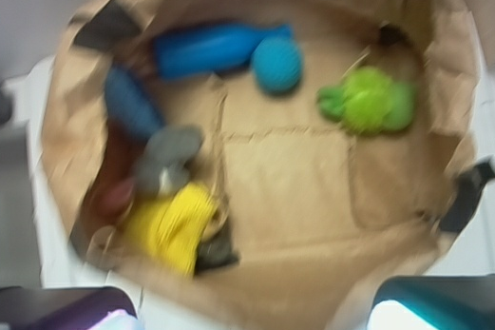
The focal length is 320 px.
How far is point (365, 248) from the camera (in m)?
0.244
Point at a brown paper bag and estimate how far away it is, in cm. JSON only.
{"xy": [336, 212], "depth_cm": 25.0}
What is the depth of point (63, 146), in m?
0.162
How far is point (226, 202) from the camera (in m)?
0.254
